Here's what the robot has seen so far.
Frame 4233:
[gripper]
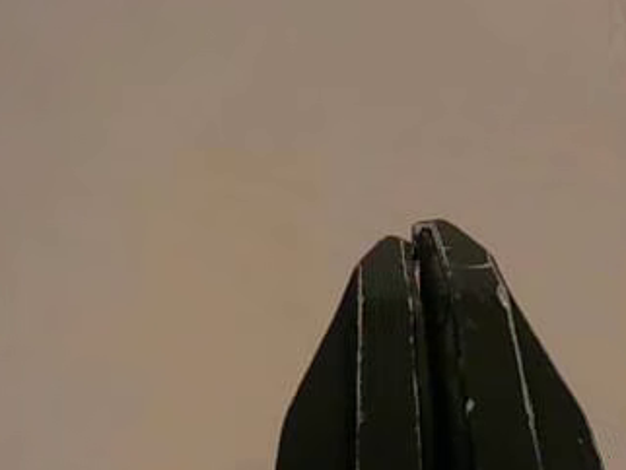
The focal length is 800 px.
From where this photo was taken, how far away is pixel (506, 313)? That's 8.3cm.
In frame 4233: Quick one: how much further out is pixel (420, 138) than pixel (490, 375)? 52.9cm farther.
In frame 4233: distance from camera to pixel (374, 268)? I'd estimate 9.5cm.
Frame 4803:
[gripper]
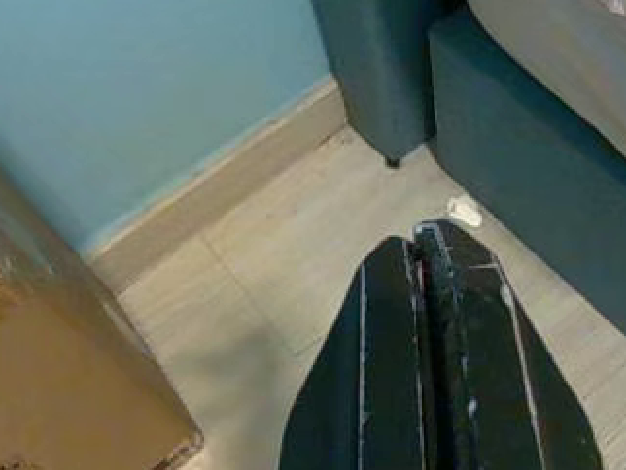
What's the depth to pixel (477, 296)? I'd estimate 8.1cm.
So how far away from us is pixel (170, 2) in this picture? Roughly 63.2cm from the viewpoint.
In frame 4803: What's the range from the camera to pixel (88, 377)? It's roughly 51.8cm from the lens.
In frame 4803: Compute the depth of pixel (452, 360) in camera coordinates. It's 7.6cm away.
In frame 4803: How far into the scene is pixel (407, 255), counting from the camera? Depth: 9.3cm.
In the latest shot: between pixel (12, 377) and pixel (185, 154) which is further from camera Pixel (185, 154), I'd say.
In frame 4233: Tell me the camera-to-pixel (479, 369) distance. Roughly 7.6cm.
